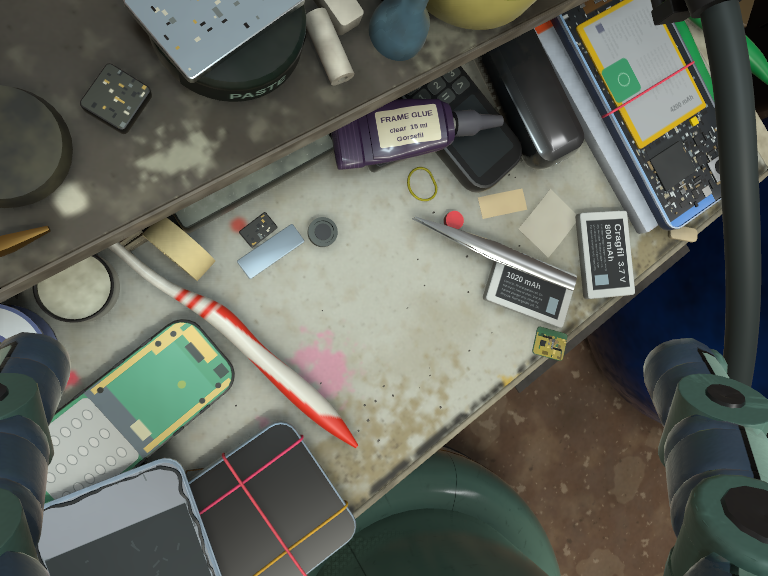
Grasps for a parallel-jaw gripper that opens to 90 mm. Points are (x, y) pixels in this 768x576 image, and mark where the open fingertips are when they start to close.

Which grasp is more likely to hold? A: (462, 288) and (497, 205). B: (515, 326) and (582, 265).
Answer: A

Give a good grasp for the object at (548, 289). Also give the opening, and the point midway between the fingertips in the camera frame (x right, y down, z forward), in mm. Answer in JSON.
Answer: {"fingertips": [[475, 317], [502, 228]], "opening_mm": 56, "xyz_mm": [62, -9, 343]}

